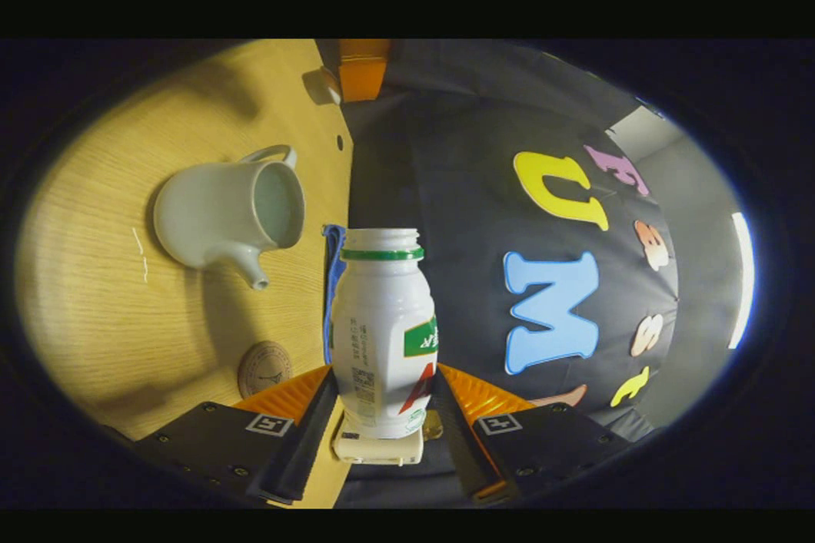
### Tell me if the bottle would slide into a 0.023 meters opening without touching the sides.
No.

